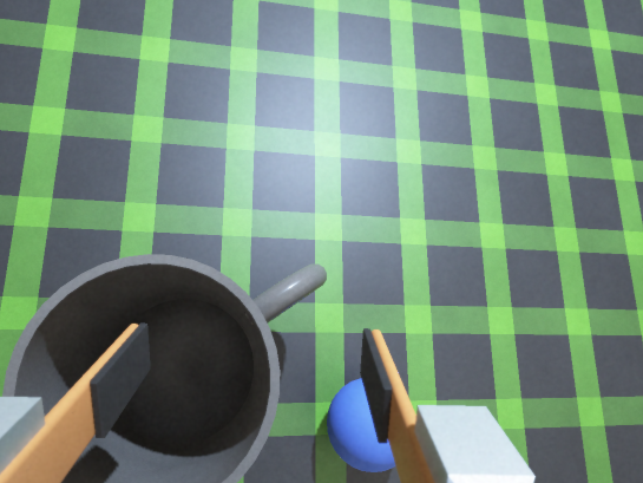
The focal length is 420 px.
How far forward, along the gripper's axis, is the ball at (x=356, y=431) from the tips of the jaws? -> The ball at (x=356, y=431): 44 millimetres.
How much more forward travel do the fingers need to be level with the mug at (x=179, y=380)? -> 73 millimetres forward.
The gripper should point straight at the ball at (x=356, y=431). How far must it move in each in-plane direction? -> Roughly 39 millimetres right and 64 millimetres down.
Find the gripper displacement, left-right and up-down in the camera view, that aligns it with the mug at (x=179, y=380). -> Translate 47 millimetres left and 55 millimetres down.
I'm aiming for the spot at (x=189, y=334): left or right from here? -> I'm going with left.
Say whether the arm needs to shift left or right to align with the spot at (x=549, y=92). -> Should be right.
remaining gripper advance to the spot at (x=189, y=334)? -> The spot at (x=189, y=334) is 84 millimetres ahead.
